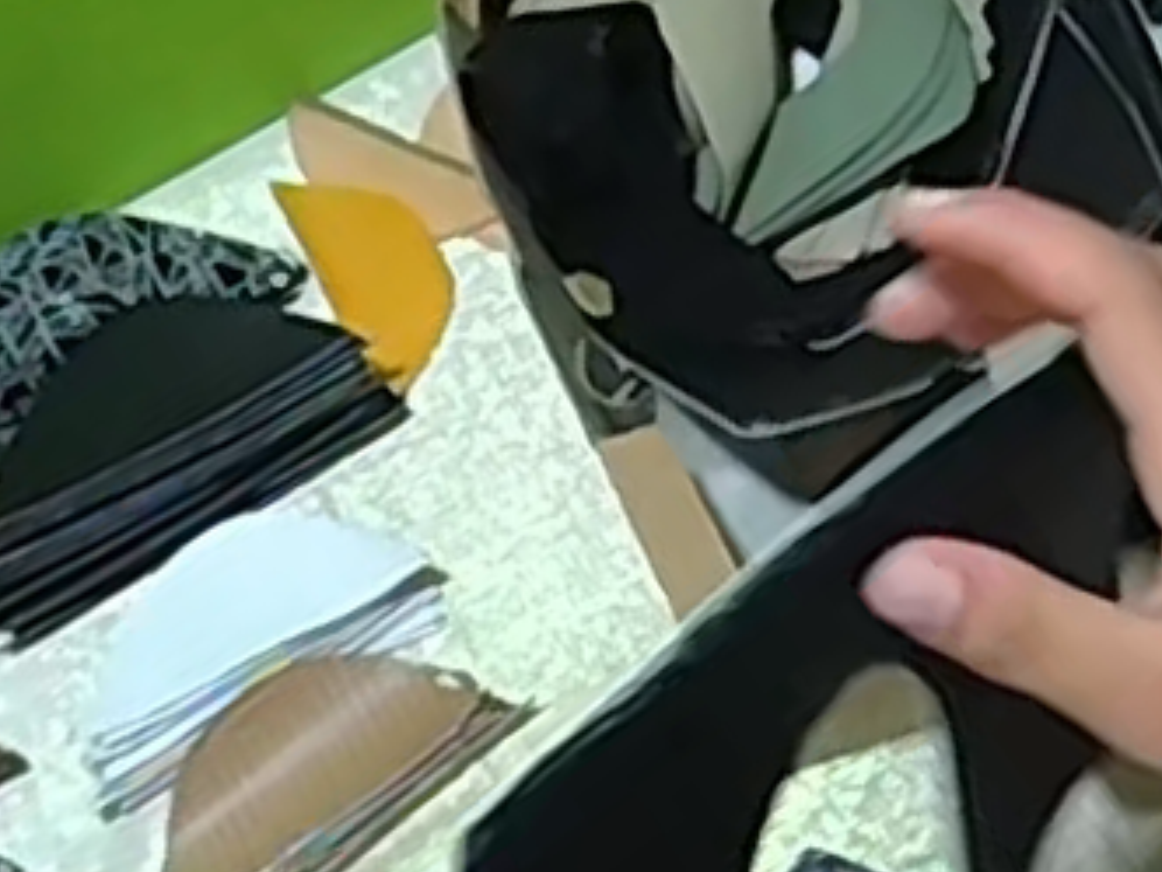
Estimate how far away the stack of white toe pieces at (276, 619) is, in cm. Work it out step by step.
Edge pixels: (89, 772), (438, 565)
Physical span ≈ 13.2 cm
Span in the image = sqrt((438 - 89)^2 + (772 - 565)^2) = 406 px
Focal length ≈ 1980 px
Distance from the camera = focal length * physical span / span in the image = 1980 * 13.2 / 406 = 64.4 cm
